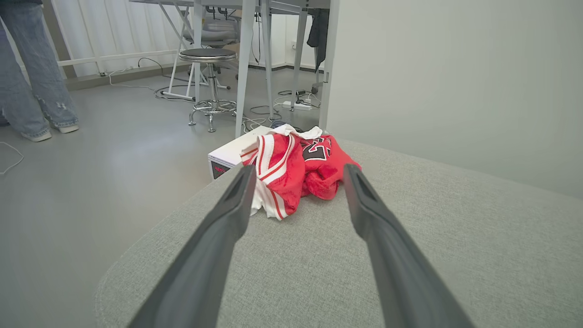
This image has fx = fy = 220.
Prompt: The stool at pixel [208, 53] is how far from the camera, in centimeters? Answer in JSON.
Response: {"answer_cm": 127.0}

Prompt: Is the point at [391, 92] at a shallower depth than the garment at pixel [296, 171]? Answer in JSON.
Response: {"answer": false}

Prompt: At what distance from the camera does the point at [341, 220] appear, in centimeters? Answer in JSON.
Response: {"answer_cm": 30.1}

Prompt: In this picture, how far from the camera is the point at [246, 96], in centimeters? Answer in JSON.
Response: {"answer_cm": 210.8}

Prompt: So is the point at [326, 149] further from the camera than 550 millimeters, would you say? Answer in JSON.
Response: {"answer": false}

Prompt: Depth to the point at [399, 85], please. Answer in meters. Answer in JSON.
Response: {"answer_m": 0.649}

